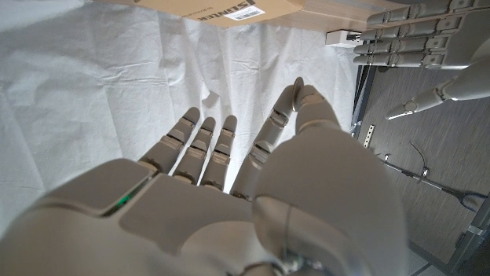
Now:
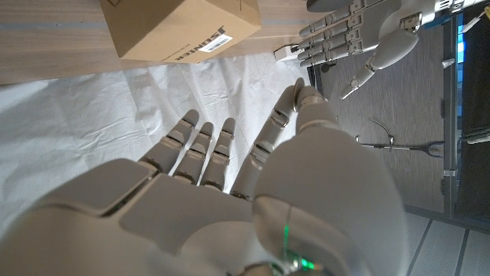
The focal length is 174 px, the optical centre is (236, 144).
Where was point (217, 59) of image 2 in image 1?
[259, 24]
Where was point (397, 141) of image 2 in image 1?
[431, 176]
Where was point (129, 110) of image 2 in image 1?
[155, 54]
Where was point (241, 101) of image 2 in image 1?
[271, 79]
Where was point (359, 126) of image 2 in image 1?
[394, 145]
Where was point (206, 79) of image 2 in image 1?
[241, 44]
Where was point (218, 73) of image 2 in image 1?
[256, 40]
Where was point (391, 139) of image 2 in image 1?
[425, 171]
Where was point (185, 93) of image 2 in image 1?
[214, 53]
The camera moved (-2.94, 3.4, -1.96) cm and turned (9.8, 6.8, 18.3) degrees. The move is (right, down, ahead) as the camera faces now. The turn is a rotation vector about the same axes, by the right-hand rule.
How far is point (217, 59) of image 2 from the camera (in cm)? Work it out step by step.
Same point in image 1: (259, 24)
Lens distortion: small, but non-square pixels can throw off triangulation
Depth by eye ~ 70.8 cm
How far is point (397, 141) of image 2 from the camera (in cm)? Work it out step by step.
Same point in image 1: (431, 176)
Lens distortion: small
Corrected for the turn = (431, 176) rotated by (-9.8, -6.8, -18.3) degrees = (397, 147)
Shift in y = 147 - 141 = 6 px, too small to triangulate
Depth by eye ~ 161.5 cm
